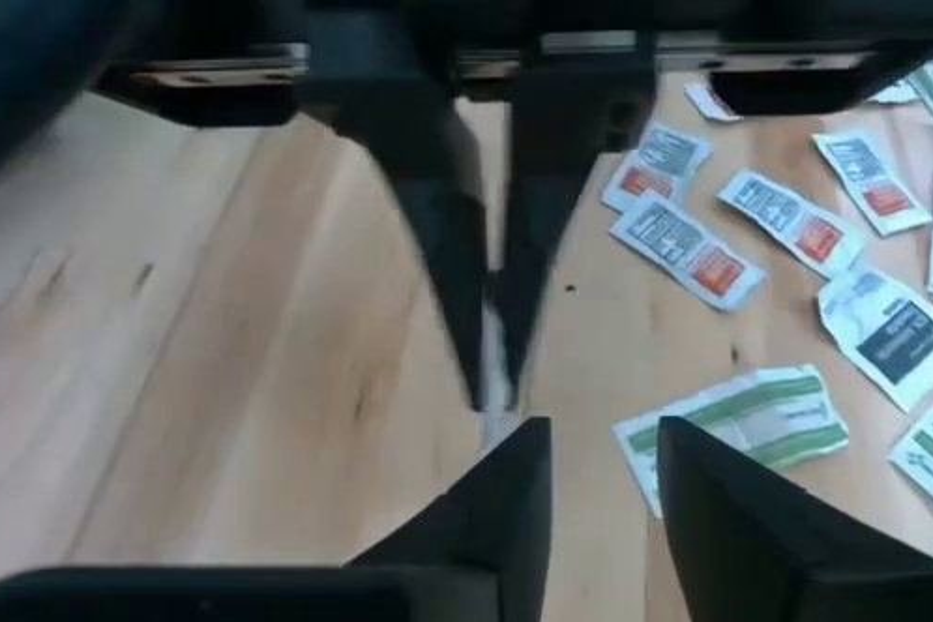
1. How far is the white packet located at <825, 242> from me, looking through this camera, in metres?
0.267
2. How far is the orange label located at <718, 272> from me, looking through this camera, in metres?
0.250
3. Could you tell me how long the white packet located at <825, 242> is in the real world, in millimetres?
64
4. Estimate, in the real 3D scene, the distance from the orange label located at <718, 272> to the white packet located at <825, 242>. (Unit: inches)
2.3
